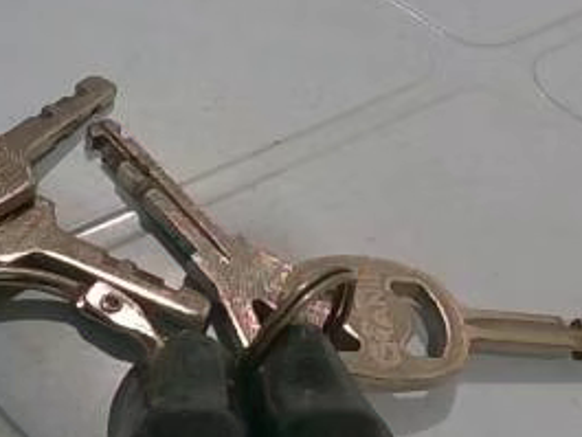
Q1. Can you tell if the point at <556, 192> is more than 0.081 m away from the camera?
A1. Yes

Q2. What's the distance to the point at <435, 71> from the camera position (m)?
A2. It's roughly 0.156 m from the lens.

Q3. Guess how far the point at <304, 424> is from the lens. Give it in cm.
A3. The point at <304, 424> sits about 7.8 cm away.

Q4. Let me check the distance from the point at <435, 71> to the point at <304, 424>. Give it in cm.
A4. About 9.2 cm apart.

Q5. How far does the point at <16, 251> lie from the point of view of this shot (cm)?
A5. The depth is 12.4 cm.

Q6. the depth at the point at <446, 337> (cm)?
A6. Roughly 12.0 cm.

